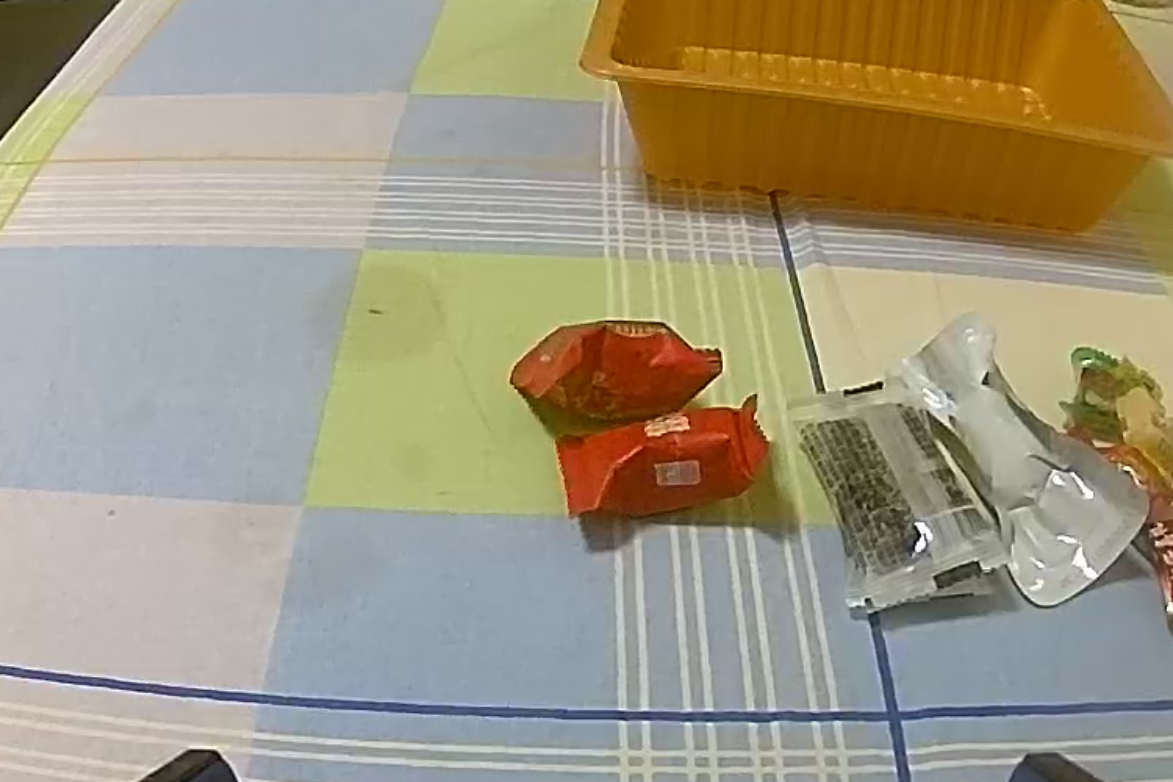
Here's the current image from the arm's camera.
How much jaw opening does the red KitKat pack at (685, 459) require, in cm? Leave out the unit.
2.9
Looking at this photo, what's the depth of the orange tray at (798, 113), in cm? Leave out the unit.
47.7
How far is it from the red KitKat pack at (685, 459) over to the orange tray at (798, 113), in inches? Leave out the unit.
7.8
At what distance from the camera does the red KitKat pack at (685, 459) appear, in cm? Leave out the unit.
35.7
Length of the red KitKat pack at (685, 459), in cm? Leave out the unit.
6.4
